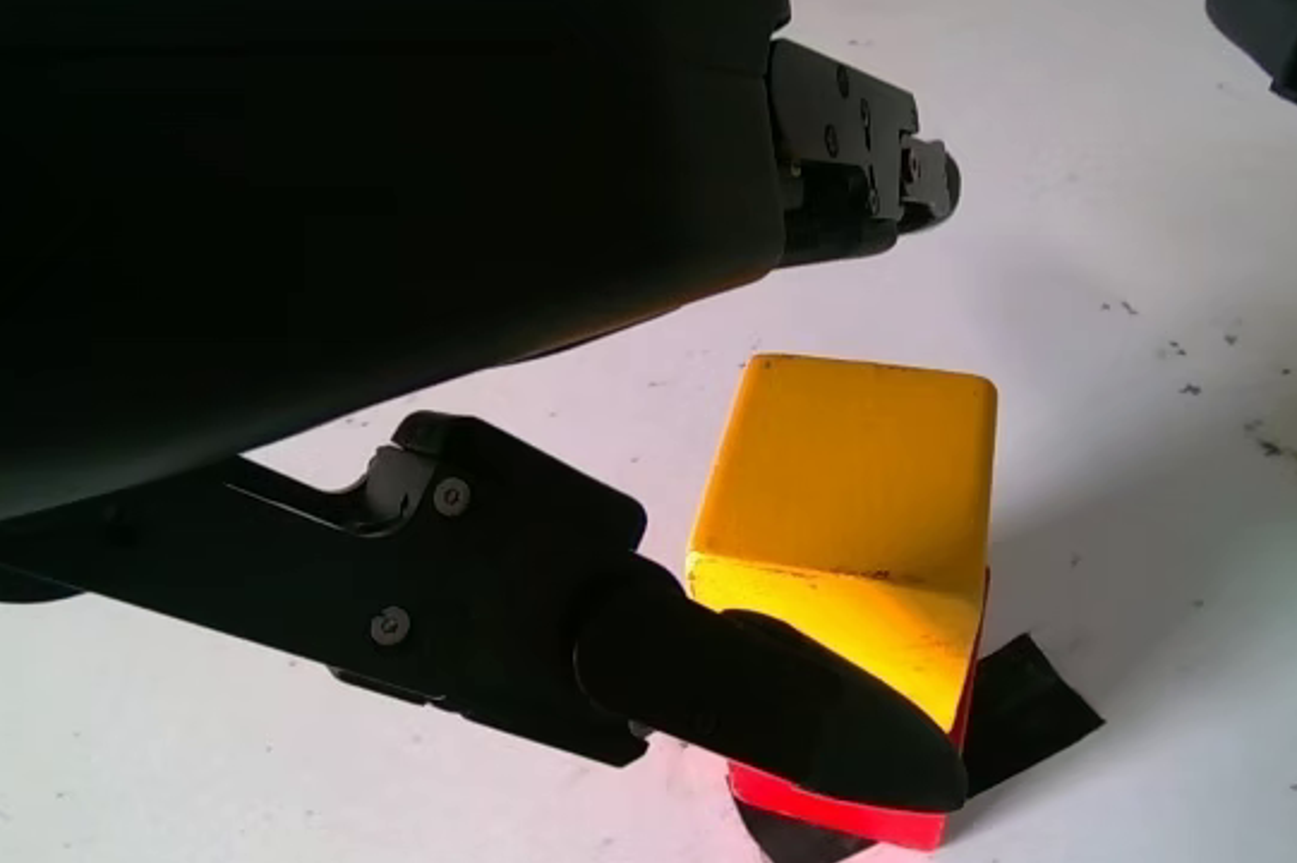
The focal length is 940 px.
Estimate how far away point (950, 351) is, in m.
0.294
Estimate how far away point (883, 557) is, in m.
0.144
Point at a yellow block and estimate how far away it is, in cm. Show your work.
Pixel: (840, 526)
Opposite edges: (713, 479), (985, 559)
Span in pixels = sqrt((985 - 713)^2 + (559 - 479)^2) = 284 px
Actual span: about 4.5 cm
Depth = focal length * actual span / span in pixels = 940 * 4.5 / 284 = 14.9 cm
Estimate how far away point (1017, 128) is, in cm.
36.0
